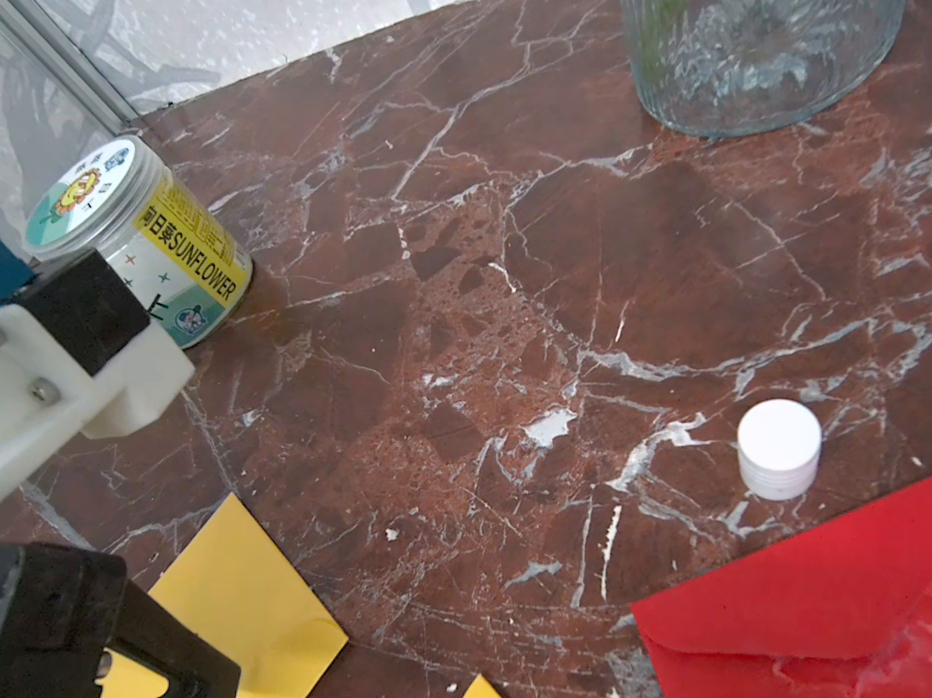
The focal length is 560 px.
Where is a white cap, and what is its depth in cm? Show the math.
Location: (777, 434)
Endpoints: (779, 399), (779, 500)
Size in the image = 500 - 399 = 101 px
Actual size ≈ 3.0 cm
Distance from the camera = focal length × actual size / size in the image = 560 × 3.0 / 101 = 16.6 cm
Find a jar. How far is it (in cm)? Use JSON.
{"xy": [116, 205], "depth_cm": 29.4}
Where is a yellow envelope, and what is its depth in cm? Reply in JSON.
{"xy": [233, 590], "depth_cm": 25.1}
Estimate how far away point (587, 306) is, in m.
0.255
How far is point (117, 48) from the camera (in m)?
0.579
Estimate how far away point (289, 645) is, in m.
0.227
